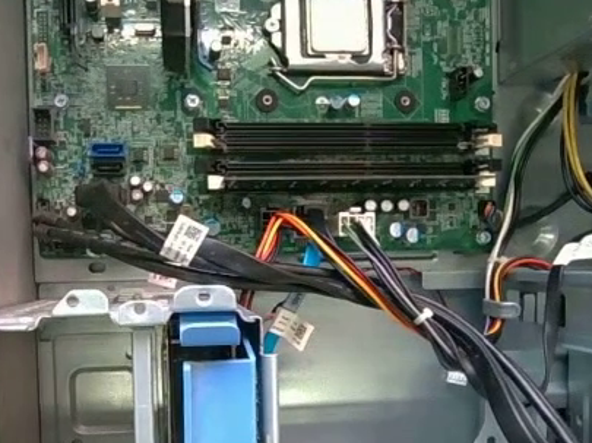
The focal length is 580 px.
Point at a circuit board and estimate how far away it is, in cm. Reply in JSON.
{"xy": [104, 85], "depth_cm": 29.5}
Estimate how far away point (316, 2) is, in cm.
29.9
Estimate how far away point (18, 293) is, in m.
0.26
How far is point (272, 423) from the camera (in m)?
0.18
